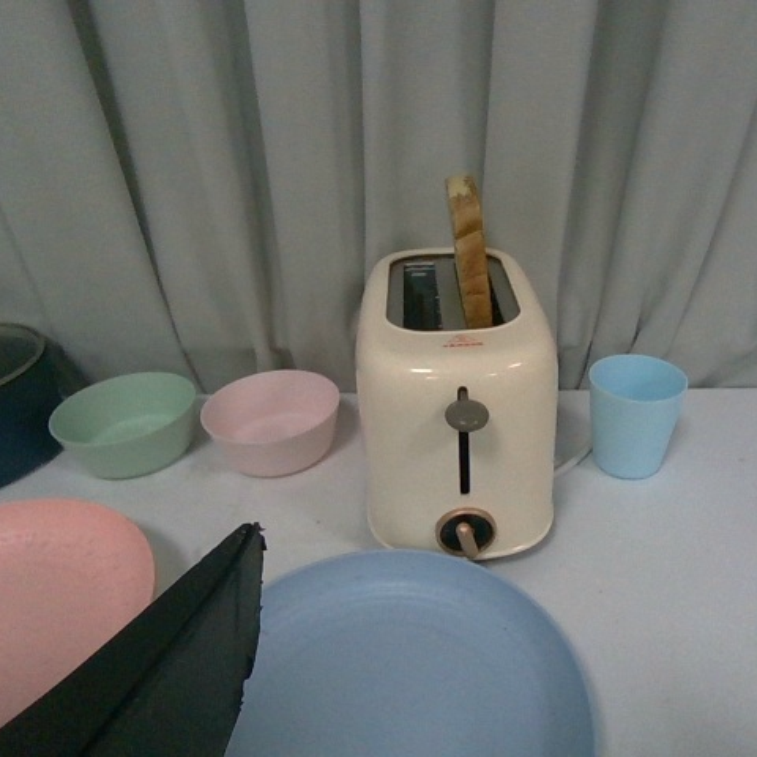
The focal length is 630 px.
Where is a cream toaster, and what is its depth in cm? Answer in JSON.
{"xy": [458, 401], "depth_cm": 35.7}
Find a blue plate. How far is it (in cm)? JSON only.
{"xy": [404, 653], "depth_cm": 37.1}
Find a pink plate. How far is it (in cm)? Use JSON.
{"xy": [43, 579], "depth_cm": 42.7}
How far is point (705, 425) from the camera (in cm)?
58.3
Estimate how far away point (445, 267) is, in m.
0.516
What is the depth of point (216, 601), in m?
0.085
